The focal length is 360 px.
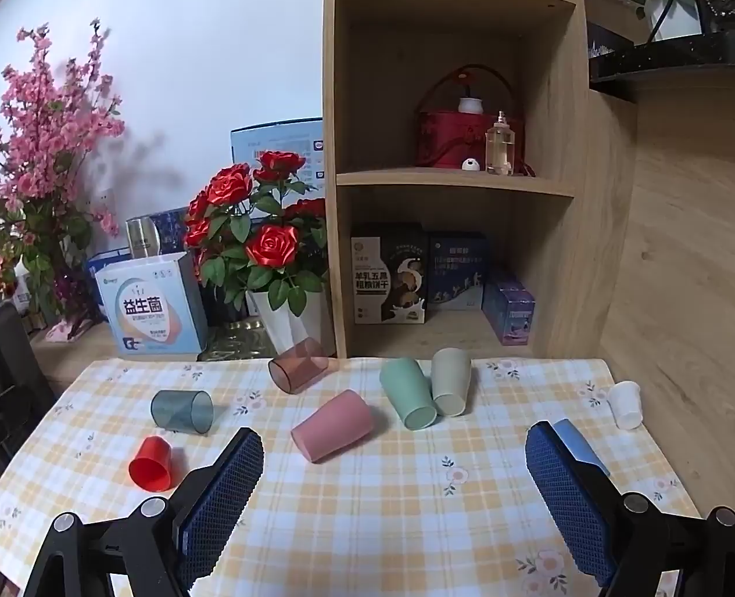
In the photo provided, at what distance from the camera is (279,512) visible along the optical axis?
15.06 inches

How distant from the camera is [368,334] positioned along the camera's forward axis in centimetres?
83.9

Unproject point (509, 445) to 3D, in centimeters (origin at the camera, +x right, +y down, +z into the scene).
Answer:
(21.0, 21.4, 47.0)

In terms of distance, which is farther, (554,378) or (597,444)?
(554,378)

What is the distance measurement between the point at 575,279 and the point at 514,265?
0.263 m

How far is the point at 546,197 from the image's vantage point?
0.648m

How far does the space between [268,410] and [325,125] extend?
1.544ft

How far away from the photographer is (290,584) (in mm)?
290

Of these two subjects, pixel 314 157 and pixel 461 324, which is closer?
pixel 314 157

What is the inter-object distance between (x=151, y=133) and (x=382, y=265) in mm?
803

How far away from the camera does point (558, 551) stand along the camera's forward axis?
0.295 metres

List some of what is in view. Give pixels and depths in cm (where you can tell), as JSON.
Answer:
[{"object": "grey-blue clear cup", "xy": [182, 412]}, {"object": "pale cup", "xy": [451, 380], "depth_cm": 54.2}, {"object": "brown clear cup", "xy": [298, 365]}, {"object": "green cup", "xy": [409, 393], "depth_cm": 51.8}, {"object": "pink cup", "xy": [333, 426], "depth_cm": 46.2}, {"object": "blue cup", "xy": [580, 445], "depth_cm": 38.0}]

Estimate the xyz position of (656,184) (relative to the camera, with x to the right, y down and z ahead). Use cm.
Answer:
(48.1, -21.2, 44.0)

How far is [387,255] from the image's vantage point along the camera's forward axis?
0.812m

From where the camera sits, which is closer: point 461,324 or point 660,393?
point 660,393

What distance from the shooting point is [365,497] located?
40.4cm

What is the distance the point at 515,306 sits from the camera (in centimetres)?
73.2

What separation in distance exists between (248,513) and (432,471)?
0.828ft
